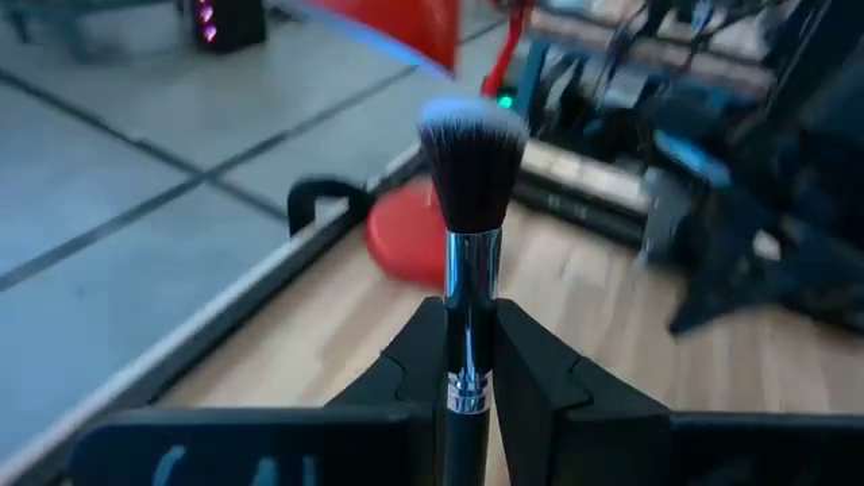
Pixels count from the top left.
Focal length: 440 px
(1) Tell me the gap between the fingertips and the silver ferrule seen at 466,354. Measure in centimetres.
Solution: 1.0cm
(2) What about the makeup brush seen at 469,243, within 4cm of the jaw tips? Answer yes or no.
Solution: yes
